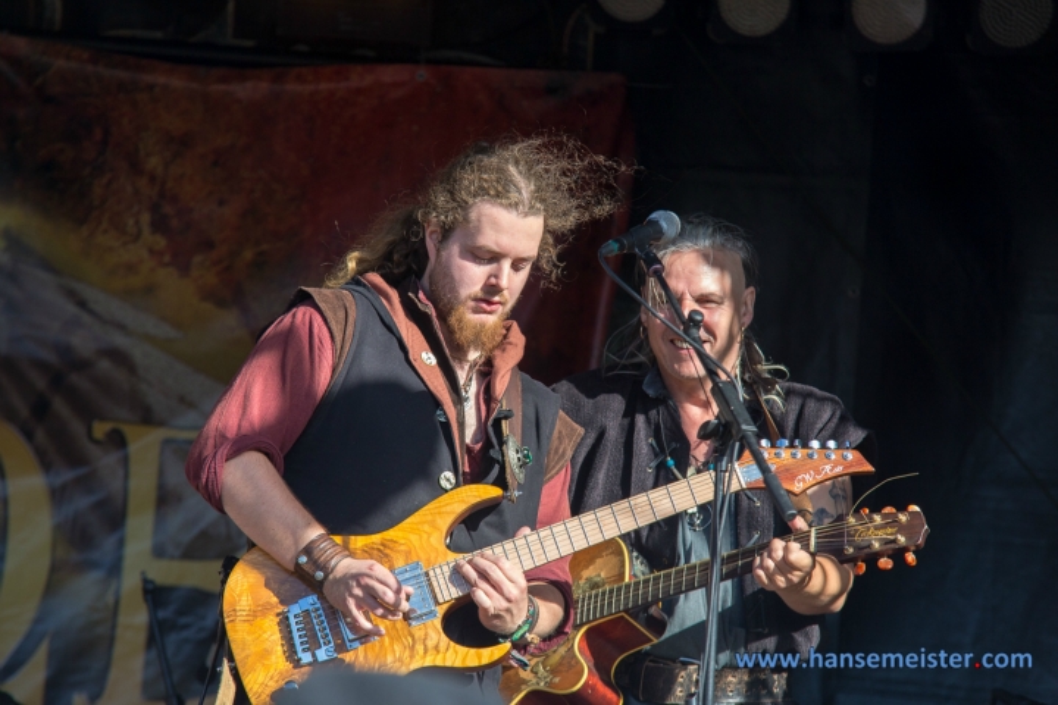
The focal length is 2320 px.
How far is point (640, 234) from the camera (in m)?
5.348
